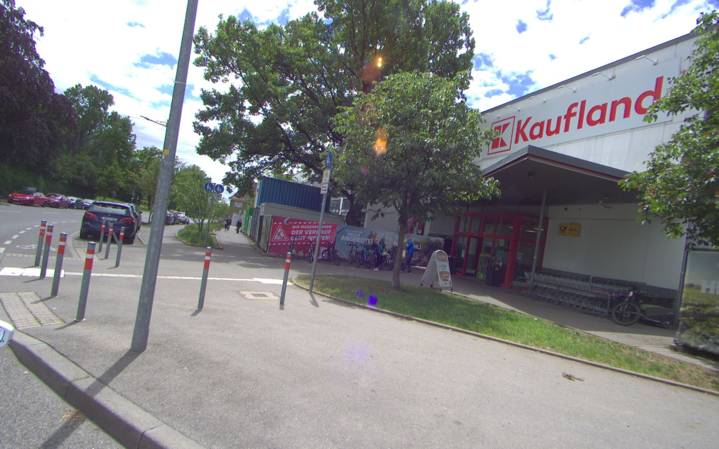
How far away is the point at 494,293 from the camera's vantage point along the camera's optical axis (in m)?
15.1

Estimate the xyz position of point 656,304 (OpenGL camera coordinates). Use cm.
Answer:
(1084, -247, -1356)

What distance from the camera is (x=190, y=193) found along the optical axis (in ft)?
70.8

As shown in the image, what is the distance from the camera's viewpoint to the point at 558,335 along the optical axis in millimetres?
7190

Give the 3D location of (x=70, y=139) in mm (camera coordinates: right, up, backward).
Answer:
(-36967, 11676, -46930)

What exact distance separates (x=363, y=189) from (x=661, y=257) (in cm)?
1163

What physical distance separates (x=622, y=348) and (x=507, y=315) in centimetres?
267

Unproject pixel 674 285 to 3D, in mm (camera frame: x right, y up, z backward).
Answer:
(11088, -1734, -13088)

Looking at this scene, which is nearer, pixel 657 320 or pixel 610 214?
pixel 657 320

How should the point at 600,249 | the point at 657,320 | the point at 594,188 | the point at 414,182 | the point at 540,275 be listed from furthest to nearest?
the point at 600,249, the point at 540,275, the point at 594,188, the point at 657,320, the point at 414,182

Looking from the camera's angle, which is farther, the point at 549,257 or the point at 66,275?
the point at 549,257

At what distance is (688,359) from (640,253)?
9262 mm

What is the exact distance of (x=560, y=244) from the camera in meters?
17.6

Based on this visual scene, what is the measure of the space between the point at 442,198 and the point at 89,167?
196ft

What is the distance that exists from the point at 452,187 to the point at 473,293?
5628 millimetres

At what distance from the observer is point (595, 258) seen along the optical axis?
52.2 ft

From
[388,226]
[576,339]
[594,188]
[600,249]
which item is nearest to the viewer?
[576,339]

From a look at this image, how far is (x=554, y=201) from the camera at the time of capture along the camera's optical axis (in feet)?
57.4

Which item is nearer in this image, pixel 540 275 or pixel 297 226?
pixel 540 275

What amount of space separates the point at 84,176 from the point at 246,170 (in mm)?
42305

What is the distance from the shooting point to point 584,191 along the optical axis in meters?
14.1

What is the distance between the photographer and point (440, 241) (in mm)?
22346

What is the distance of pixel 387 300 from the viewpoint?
341 inches
